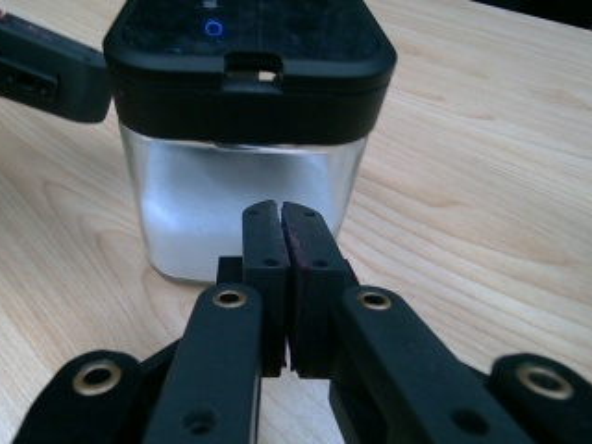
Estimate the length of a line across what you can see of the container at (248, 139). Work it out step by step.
Physical size ≈ 6.6 cm
Opposite edges: (123, 140), (365, 140)
Size in the image = 365 − 123 = 242 px
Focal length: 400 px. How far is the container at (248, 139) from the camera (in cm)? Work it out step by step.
Depth = focal length × physical size / size in the image = 400 × 6.6 / 242 = 10.9 cm
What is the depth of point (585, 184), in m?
0.21
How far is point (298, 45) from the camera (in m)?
0.10
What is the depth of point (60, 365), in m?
0.13
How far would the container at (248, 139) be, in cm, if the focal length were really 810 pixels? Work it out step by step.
Depth = focal length × physical size / size in the image = 810 × 6.6 / 242 = 22.1 cm
